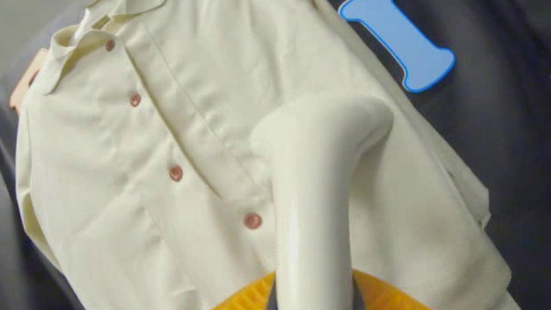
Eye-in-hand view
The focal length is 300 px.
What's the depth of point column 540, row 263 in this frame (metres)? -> approx. 0.478 m
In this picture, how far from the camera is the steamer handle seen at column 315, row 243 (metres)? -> approx. 0.121 m
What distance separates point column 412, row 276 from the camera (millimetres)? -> approx. 190 mm
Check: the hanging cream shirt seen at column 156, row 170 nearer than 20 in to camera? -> yep
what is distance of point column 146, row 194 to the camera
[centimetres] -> approx. 25.9 cm
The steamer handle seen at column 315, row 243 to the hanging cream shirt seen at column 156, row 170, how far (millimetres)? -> approx. 192 mm
